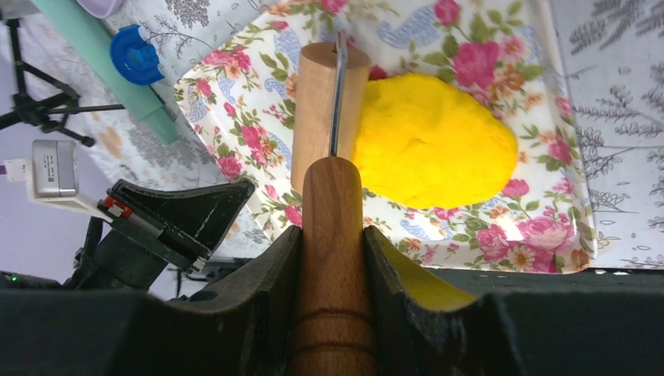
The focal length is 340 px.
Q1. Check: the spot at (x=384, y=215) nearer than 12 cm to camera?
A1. no

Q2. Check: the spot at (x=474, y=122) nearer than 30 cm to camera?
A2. yes

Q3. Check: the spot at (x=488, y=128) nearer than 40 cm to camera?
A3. yes

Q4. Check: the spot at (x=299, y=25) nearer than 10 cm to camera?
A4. no

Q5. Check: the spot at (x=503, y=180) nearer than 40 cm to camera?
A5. yes

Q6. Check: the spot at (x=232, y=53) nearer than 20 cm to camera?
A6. no

